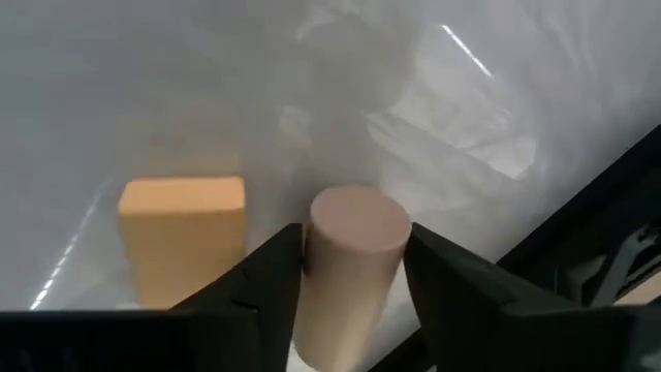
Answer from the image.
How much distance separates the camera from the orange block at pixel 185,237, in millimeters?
Looks like 96 mm.
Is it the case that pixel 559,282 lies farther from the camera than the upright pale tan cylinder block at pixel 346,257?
Yes
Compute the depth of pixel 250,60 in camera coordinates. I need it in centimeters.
Looks like 8.7 cm.
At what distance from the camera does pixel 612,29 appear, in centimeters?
Maybe 10.0 cm.
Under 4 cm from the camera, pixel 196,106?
No
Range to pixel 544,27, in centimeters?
Estimated at 9.6 cm.
